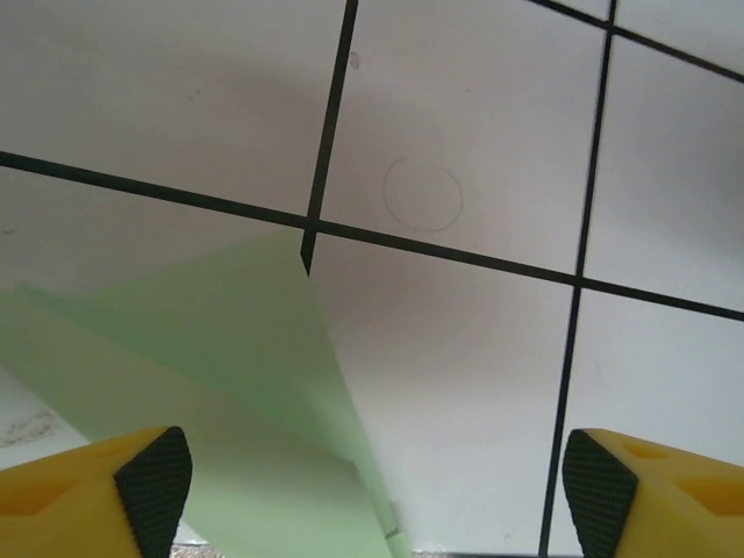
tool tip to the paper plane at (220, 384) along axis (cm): 3.9
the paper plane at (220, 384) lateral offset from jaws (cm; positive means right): -4.6
